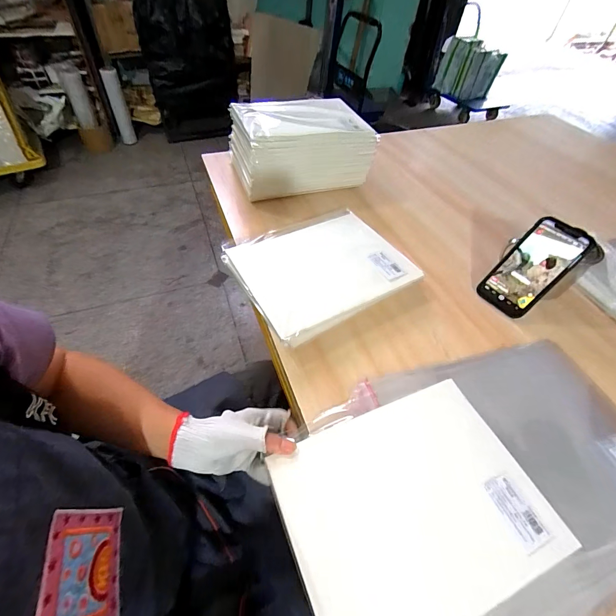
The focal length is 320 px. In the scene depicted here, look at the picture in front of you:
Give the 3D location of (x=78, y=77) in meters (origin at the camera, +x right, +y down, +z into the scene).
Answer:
(-1.552, -1.559, 1.977)

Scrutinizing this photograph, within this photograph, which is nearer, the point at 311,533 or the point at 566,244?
the point at 311,533

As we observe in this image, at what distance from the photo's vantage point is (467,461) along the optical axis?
387 millimetres

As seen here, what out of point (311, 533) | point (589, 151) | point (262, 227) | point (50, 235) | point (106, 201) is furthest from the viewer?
point (106, 201)

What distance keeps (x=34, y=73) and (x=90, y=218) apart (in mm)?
1085

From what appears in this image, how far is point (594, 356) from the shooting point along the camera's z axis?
0.52 m

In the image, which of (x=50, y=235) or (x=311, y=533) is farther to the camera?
(x=50, y=235)

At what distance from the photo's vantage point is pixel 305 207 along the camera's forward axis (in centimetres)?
68.0

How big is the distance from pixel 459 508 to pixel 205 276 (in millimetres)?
1476

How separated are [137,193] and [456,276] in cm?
203.0

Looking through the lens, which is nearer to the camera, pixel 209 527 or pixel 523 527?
pixel 523 527

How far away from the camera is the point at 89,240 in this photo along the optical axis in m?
1.73

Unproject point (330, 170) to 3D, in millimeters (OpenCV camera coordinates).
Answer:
(44, -289, 665)

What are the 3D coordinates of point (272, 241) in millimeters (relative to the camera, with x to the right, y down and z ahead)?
(-64, -117, 545)

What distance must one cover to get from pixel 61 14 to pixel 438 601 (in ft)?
9.77

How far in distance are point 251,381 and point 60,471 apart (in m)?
0.33

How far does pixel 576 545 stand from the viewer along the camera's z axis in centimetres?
35.0

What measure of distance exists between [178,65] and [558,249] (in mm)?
2421

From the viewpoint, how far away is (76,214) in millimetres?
1808

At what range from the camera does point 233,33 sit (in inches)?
85.13

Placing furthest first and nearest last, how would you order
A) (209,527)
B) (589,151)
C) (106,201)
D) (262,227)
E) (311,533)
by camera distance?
(106,201)
(589,151)
(262,227)
(209,527)
(311,533)

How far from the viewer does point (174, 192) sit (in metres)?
1.96

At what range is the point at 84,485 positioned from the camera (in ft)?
0.86
